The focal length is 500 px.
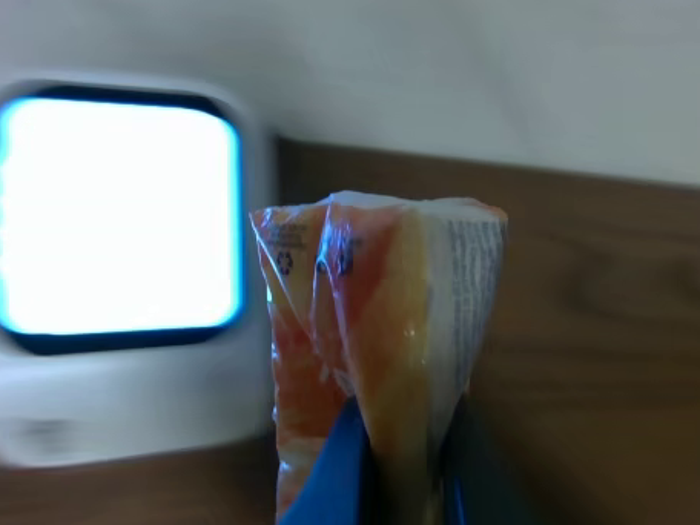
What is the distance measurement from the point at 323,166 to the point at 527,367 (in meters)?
0.164

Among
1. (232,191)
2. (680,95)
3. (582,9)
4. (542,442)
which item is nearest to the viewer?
(232,191)

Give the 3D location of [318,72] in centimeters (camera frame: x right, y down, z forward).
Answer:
(-1.5, -9.6, 25.2)

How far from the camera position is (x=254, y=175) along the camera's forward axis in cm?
18.5

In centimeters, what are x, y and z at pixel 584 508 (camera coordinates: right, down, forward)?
(11.6, 12.2, 23.6)

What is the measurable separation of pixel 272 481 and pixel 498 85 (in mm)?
227

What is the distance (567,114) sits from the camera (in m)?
0.288

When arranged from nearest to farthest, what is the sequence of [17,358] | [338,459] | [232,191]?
[338,459]
[17,358]
[232,191]

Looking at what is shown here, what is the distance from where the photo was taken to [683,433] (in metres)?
0.269

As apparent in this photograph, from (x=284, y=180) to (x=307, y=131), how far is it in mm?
31

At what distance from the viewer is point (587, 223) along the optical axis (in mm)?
329

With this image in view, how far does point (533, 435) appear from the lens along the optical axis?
9.76 inches

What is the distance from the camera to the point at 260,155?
189 millimetres

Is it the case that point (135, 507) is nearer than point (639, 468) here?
Yes

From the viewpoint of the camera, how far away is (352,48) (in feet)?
0.788

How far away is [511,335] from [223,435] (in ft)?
0.534

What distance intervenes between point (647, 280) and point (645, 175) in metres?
0.087

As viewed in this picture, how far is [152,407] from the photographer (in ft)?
0.531

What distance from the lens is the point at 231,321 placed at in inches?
6.73

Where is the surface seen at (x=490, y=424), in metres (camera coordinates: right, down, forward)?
(0.071, 0.082, 0.246)

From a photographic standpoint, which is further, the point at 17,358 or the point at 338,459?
the point at 17,358

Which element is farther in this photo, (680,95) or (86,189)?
(680,95)
